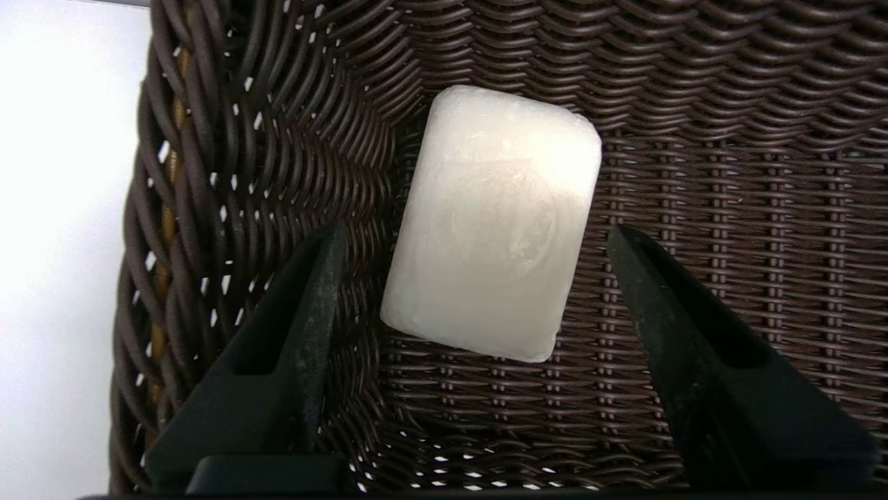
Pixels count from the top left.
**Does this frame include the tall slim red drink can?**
No.

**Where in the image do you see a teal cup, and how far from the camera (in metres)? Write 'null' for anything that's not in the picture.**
null

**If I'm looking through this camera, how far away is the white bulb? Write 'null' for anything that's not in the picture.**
null

**Depth to the white soap-like block, please. Write 'null' for anything that's not in the picture.**
0.147 meters.

